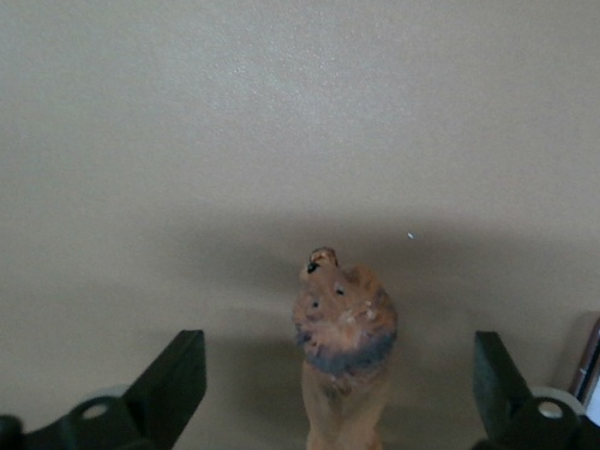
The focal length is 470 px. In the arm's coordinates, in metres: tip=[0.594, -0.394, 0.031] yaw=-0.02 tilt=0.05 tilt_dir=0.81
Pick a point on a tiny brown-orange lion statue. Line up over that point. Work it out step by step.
Tiny brown-orange lion statue: pixel (346, 318)
Spot straight below the gripper: (340, 343)
Offset right in the picture ≈ 0.003 m
Offset up in the picture ≈ 0.016 m
Picture right, in the arm's axes = (cos(yaw), sin(yaw)) = (cos(-0.02), sin(-0.02)) = (1.000, -0.020)
Picture up, in the arm's axes = (-sin(yaw), cos(yaw)) = (0.020, 1.000)
Move = offset right · picture right + offset up · picture up = 0.003 · (1.000, -0.020) + 0.016 · (0.020, 1.000) = (0.003, 0.016) m
Goal = tip + move = (0.594, -0.394) + (0.003, 0.016) = (0.597, -0.378) m
Distance to move = √(0.003² + 0.016²) = 0.016 m
Lined up already (within 0.02 m)? 0.016 < 0.02, so yes
